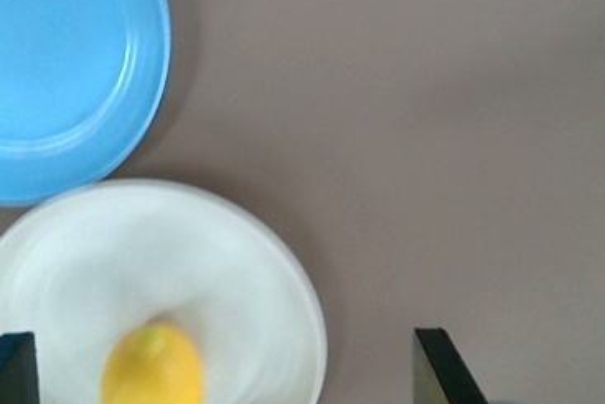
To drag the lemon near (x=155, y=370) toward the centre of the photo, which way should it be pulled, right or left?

right

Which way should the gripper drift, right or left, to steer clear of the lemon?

right

